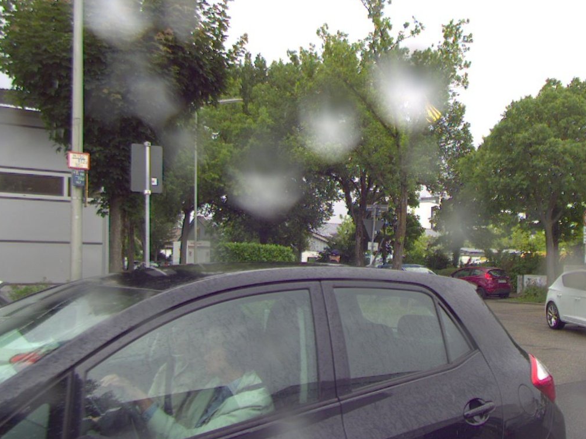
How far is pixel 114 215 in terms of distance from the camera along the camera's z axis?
392 inches

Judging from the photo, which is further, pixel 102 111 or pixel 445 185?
pixel 445 185

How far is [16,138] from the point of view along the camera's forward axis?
47.3 ft

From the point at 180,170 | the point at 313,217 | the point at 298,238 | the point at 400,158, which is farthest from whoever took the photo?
the point at 298,238

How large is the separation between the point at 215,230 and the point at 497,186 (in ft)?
165

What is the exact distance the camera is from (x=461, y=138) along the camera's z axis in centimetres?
3487

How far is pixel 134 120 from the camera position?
8915mm

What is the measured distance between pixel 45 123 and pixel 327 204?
42.4 metres

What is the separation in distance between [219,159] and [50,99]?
74.0 feet

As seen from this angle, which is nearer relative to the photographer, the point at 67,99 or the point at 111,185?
the point at 67,99

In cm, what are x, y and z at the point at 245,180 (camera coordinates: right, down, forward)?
(-256, -203, 3174)

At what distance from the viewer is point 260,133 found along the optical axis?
33.0 meters

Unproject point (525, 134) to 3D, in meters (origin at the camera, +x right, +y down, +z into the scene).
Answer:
(8.71, -3.03, 21.38)

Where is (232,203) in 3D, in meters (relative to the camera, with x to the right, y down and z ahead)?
(-4.93, -1.22, 47.58)

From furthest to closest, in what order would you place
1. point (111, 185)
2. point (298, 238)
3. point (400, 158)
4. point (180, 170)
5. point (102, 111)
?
point (298, 238) → point (180, 170) → point (400, 158) → point (111, 185) → point (102, 111)

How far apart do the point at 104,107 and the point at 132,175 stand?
252 cm

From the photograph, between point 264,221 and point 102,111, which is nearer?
point 102,111

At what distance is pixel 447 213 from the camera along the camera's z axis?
35.9 metres

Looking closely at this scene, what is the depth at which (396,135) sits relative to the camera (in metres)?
19.6

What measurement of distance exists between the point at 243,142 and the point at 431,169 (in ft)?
35.1

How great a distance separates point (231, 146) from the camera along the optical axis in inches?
1279

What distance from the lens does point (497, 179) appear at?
2156 centimetres

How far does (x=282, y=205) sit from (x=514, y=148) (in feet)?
82.2
